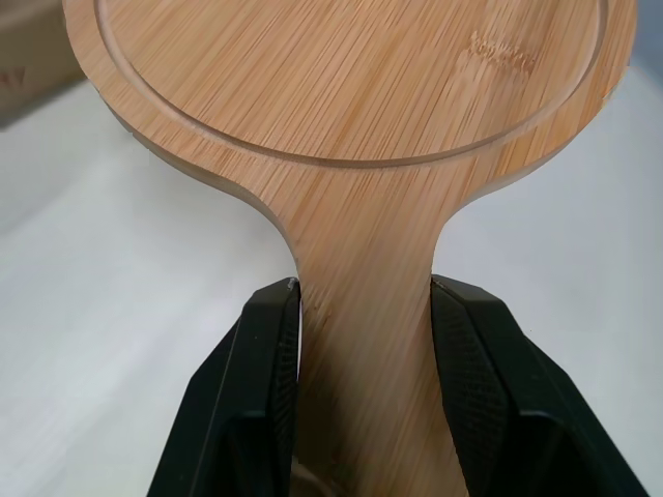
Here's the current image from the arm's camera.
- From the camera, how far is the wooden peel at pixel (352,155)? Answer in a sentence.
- The wooden peel at pixel (352,155) sits about 0.11 meters away.
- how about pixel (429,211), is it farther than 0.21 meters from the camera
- nope
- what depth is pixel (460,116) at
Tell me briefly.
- 0.11 meters from the camera.
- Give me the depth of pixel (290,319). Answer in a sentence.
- I'd estimate 0.08 meters.
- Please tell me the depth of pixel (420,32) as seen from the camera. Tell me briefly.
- 0.12 meters or so.
